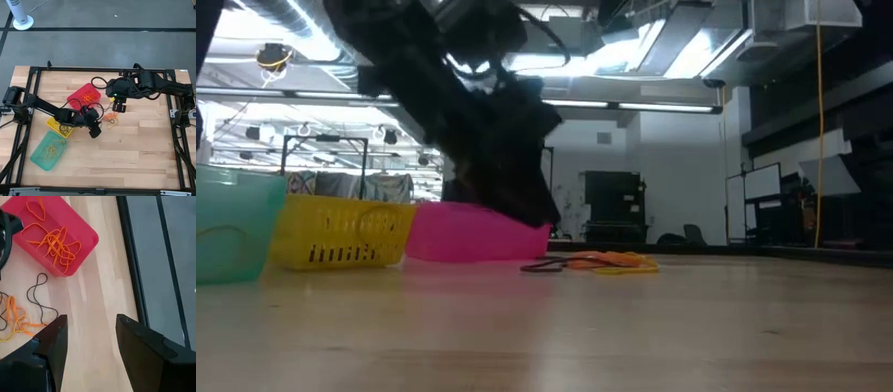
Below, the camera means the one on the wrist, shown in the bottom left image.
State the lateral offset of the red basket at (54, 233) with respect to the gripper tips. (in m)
Left by 0.056 m

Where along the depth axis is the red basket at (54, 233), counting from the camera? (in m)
Roughly 0.425 m

